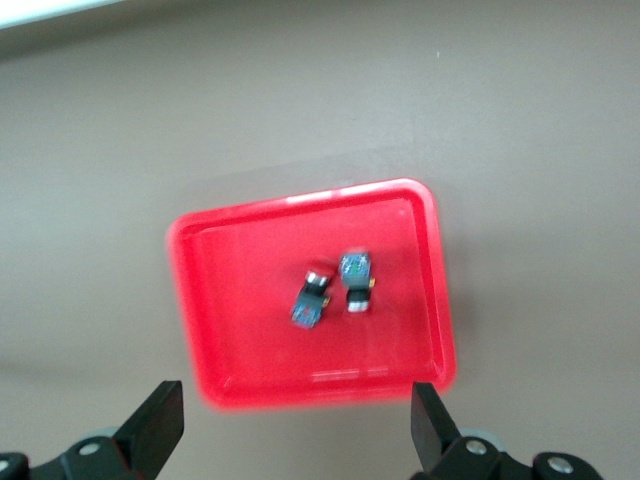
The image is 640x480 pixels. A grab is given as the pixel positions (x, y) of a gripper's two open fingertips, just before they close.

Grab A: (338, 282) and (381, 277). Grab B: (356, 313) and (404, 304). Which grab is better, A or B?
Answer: A

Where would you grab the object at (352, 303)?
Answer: [[337, 281], [383, 274]]

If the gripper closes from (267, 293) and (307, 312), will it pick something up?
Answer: No

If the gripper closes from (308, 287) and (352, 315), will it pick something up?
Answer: No

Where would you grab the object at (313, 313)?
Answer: [[296, 284], [336, 303]]

